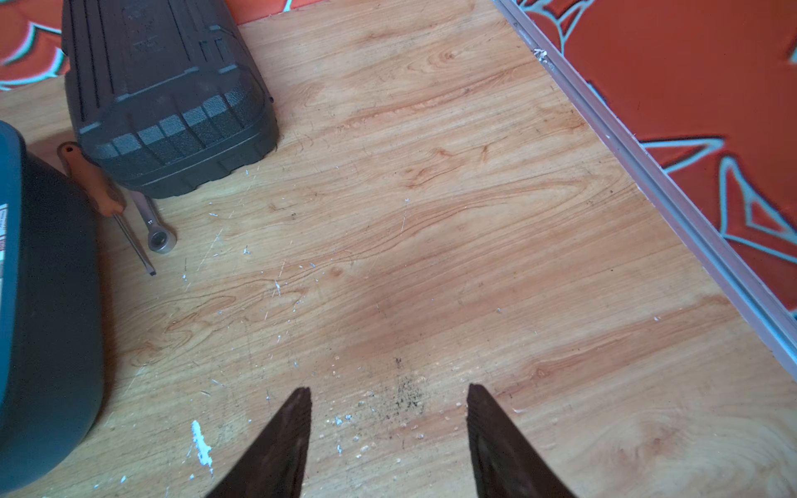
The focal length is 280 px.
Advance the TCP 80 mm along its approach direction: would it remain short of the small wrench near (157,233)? Yes.
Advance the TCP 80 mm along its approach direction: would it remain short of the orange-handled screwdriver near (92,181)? Yes.
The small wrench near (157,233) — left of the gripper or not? Yes.
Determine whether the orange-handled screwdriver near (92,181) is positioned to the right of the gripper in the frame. No.
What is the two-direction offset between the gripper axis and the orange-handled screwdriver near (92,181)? 270 mm to the left, 22 mm up.
